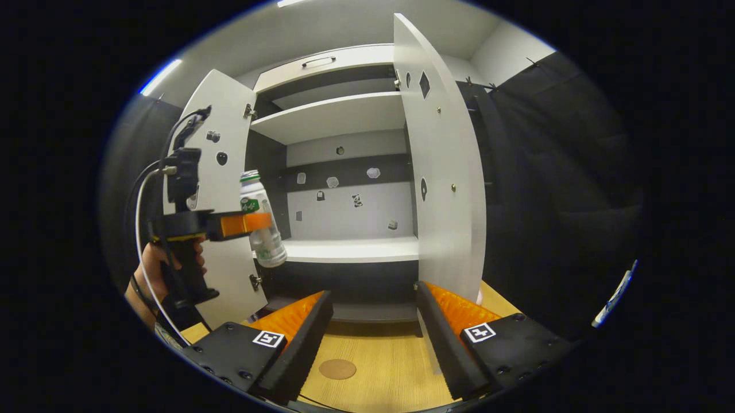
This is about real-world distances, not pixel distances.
[INFO] Distance (the point at (437, 312), the point at (253, 276)): 56.4 centimeters
[INFO] Euclidean the point at (357, 71)–the point at (270, 160): 45.8 centimeters
[INFO] the point at (270, 160) depth from viewpoint: 57.8 centimeters
[INFO] the point at (345, 342) distance to camera: 50.4 centimeters
[INFO] the point at (357, 71) distance from lens: 40.2 centimeters
[INFO] the point at (304, 213) farther than the point at (253, 276) by: 26.5 centimeters
[INFO] depth at the point at (437, 312): 9.5 centimeters
[INFO] measured depth of the point at (273, 104): 51.4 centimeters
